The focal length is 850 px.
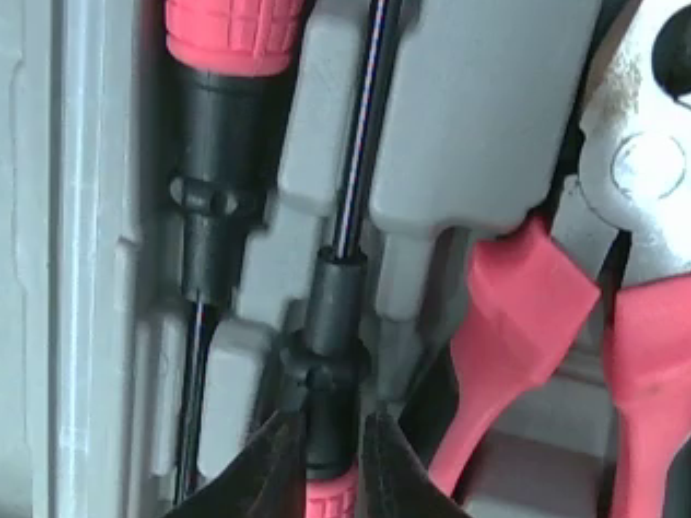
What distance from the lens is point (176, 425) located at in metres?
0.16

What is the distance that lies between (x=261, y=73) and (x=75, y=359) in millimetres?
65

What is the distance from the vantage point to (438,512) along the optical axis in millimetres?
97

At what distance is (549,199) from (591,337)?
0.03m

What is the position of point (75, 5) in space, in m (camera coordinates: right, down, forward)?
(-0.041, -0.038, 0.133)

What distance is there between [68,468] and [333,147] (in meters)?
0.09

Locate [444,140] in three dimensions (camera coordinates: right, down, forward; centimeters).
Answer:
(1.5, -1.8, 13.1)

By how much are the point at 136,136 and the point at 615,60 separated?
0.244ft

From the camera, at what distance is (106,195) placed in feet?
0.47

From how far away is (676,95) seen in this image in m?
0.12

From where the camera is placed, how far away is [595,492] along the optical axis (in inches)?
6.05

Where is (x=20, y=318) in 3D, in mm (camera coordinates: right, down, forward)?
(-67, 12, 178)

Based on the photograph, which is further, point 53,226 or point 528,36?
point 53,226

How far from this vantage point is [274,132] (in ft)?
0.47

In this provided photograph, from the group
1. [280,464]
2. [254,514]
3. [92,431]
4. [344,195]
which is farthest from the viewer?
[92,431]

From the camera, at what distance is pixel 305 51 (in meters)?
0.13

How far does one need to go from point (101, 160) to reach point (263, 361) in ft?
0.15

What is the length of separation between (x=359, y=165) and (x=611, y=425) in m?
0.07

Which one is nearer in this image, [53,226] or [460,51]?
[460,51]

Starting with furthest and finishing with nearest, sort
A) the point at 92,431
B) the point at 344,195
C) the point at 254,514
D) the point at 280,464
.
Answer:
the point at 92,431 > the point at 344,195 > the point at 280,464 > the point at 254,514

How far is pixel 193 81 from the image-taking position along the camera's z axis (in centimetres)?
13.5

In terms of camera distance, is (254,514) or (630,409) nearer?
(254,514)

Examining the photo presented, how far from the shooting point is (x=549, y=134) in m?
0.13
